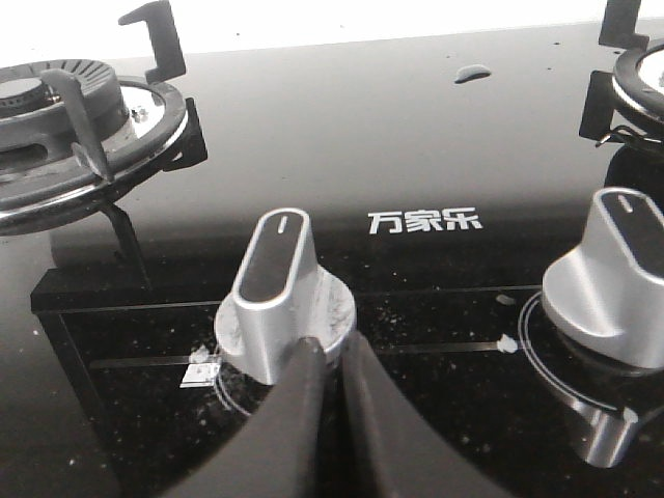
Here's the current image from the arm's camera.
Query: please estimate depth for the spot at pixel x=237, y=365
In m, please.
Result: 0.155
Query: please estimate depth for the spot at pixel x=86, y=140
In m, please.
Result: 0.255
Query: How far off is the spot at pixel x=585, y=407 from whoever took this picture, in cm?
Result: 14.2
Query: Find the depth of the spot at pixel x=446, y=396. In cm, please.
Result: 15.0
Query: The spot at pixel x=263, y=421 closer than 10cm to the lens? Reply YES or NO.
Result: YES
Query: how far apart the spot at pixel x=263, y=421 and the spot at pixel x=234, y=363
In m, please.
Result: 0.080
